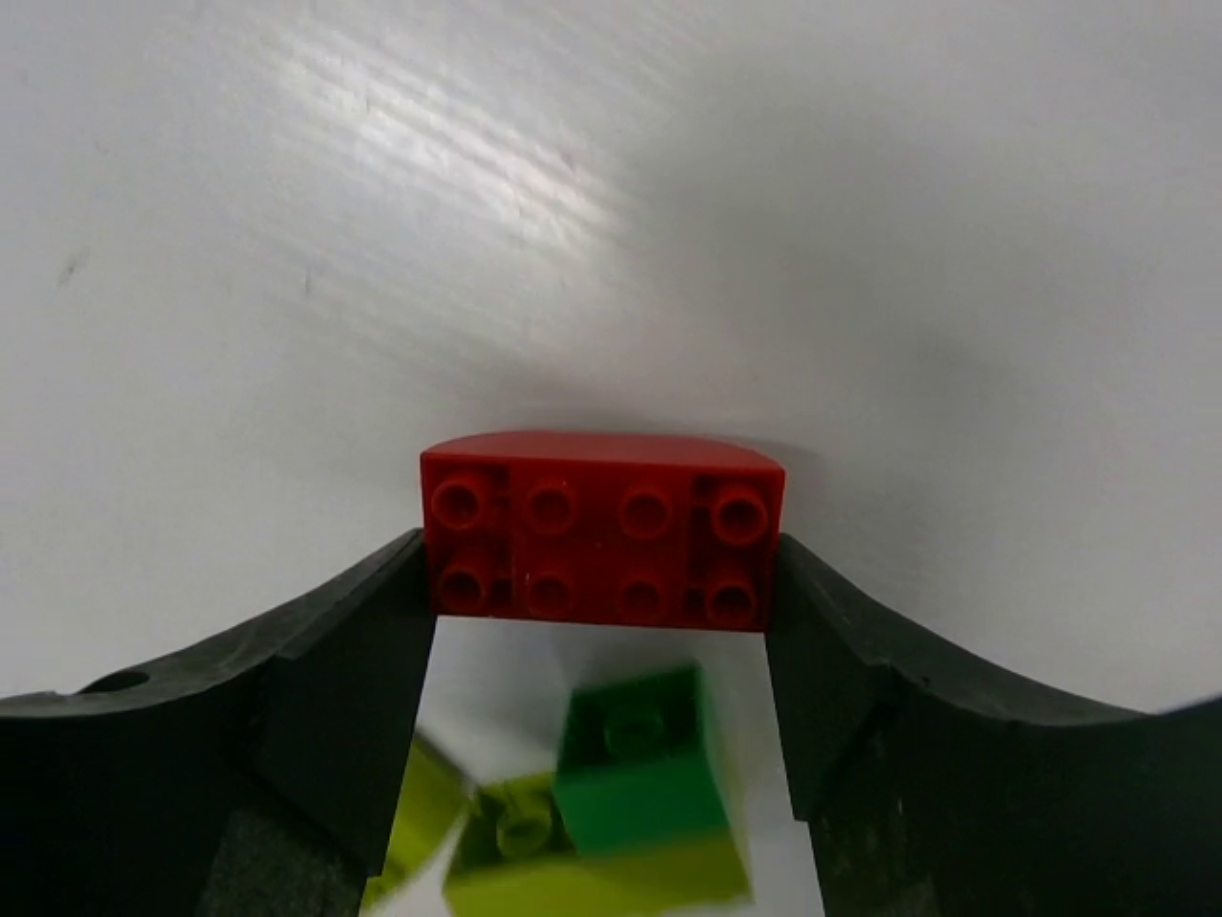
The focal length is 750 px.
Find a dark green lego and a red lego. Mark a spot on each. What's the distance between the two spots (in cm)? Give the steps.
Dark green lego: pixel (638, 772), depth ≈ 14.3 cm
Red lego: pixel (554, 526), depth ≈ 12.6 cm
Offset across the image ≈ 5.1 cm
Depth offset = 14.3 - 12.6 = 1.7 cm
Total distance = √(offset across the image² + depth offset²) = √(5.1² + 1.7²) = 5.4 cm
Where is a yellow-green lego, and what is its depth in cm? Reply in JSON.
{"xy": [516, 868], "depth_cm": 15.4}
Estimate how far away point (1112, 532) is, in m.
0.16
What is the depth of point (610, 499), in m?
0.13
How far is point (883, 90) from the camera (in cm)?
13.5
